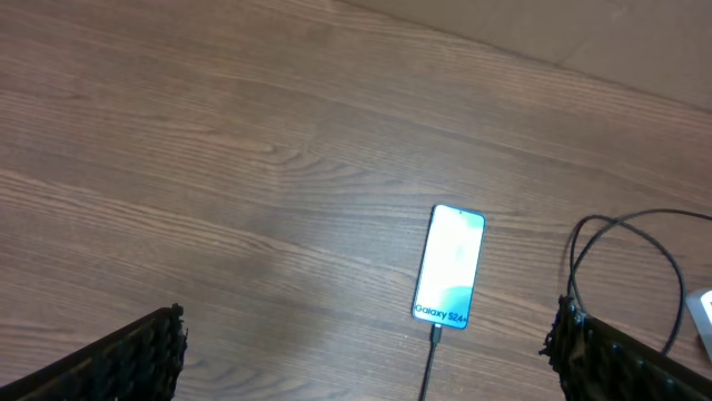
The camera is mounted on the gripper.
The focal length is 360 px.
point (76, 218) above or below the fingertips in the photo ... above
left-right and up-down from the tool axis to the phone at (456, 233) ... 13.7 cm right, 18.7 cm down
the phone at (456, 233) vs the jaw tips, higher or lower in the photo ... higher
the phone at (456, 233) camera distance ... 49.9 cm
